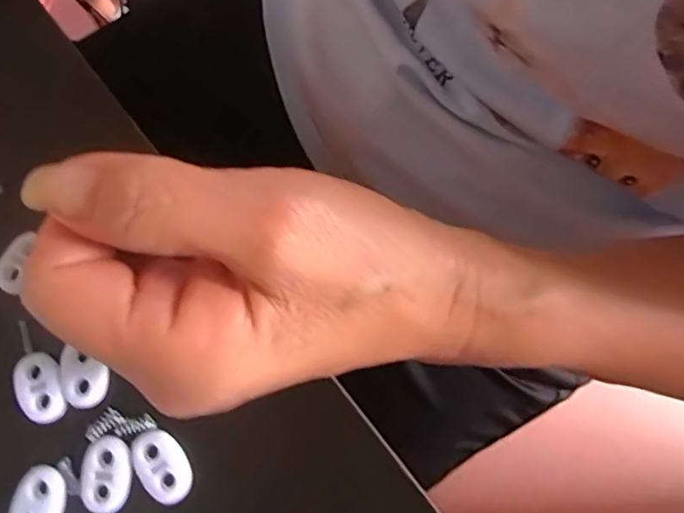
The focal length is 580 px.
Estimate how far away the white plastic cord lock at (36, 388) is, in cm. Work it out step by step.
Endpoints: (31, 352), (47, 424)
Physical size ≈ 2.5 cm
Size in the image = √((47 − 31)² + (424 − 352)²) = 74 px
Distance from the camera = focal length × physical size / size in the image = 580 × 2.5 / 74 = 19.6 cm
